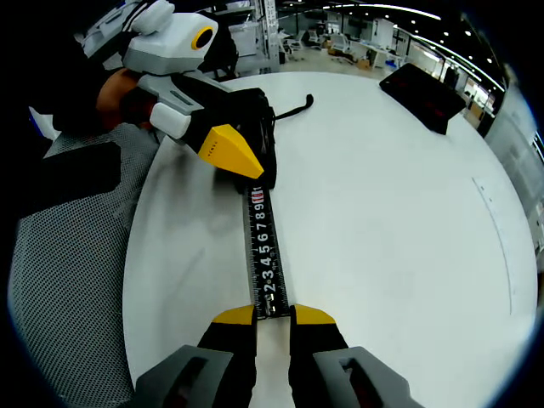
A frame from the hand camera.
Prompt: Nearer to camera: the spot at (295, 178), or the spot at (238, 246)? Reply in plain English.
Response: Comparing the spot at (295, 178) and the spot at (238, 246), the smaller distance from the camera belongs to the spot at (238, 246).

Prompt: which is nearer, the tape measure located at (251, 127) or the spot at (122, 224)
Reply in plain English.
Response: Between the tape measure located at (251, 127) and the spot at (122, 224), the one that comes first in depth is the tape measure located at (251, 127).

Prompt: Range to the spot at (149, 265)? I need it in millimeters. Reply in plain English.
Response: The z-distance from the camera to the spot at (149, 265) is 147 millimeters.

